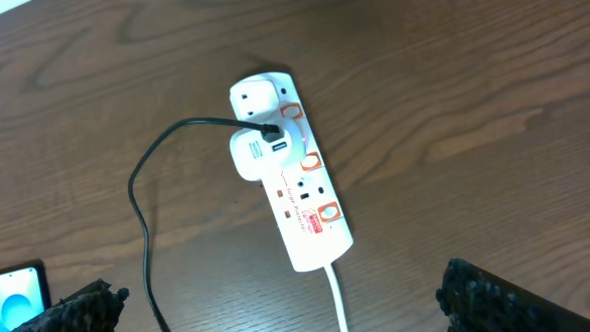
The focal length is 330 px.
Is the phone near <18, 297> less than 300 millimetres from the gripper's fingertips? no
What's the depth of the small elongated white power strip near <278, 159> in this frame? 298 millimetres
left shift needed to align gripper with the small elongated white power strip near <278, 159>? no
